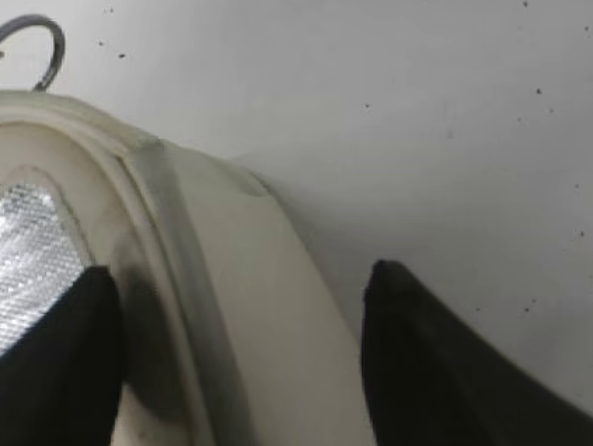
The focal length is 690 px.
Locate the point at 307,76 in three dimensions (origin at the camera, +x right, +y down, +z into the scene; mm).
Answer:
(4, -51, 235)

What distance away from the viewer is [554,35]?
21.7 cm

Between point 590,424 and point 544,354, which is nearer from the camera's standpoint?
point 590,424

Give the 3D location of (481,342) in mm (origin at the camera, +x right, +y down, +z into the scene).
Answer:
(24, 16, 95)

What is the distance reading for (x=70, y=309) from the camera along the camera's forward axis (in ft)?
0.329

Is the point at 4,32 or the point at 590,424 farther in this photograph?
the point at 4,32

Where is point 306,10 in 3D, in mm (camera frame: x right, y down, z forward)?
(3, -74, 235)

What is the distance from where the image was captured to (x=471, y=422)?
0.251 feet

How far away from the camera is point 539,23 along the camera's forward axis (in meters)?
0.218

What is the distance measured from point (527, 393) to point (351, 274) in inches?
5.92

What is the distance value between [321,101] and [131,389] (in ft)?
0.449

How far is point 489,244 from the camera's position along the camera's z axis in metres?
0.222

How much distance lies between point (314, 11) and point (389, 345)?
0.519ft

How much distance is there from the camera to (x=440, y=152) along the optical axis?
0.225 metres

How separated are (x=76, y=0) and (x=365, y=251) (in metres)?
0.146

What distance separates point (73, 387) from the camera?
9.1 cm

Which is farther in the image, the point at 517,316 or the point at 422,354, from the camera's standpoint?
the point at 517,316

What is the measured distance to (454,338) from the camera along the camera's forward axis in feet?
0.311

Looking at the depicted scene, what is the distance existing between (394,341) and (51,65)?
8.06 inches

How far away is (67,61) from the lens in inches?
10.13

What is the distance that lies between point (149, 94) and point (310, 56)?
0.062 meters
